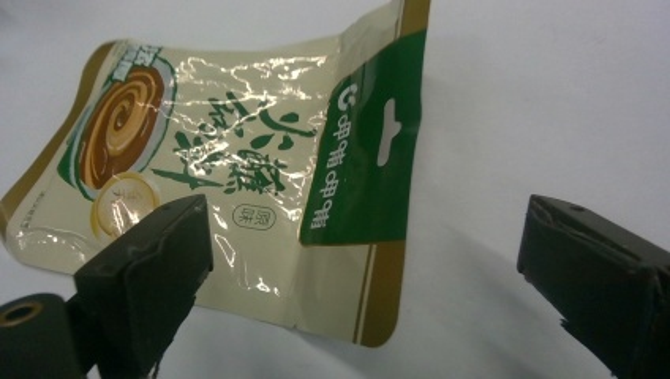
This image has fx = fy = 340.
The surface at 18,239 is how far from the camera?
Roughly 14.1 centimeters.

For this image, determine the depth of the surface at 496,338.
It's 10.7 centimeters away.

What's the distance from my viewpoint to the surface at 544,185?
It's roughly 12.5 centimeters from the lens.

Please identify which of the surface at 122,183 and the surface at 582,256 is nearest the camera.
It looks like the surface at 582,256 is nearer.

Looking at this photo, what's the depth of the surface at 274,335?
It's 11.9 centimeters away.

